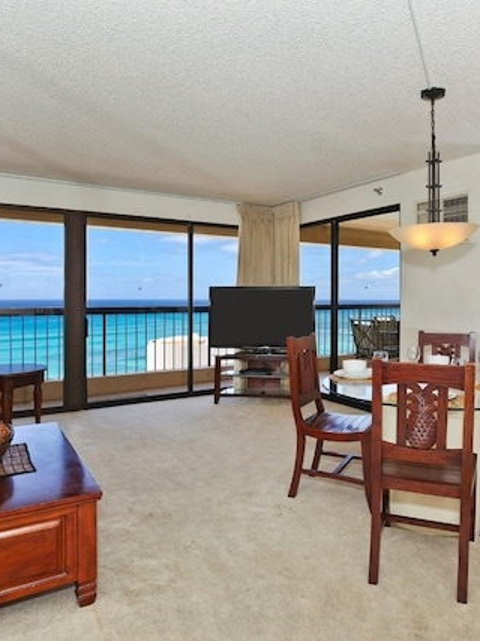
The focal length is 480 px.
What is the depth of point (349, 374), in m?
2.87
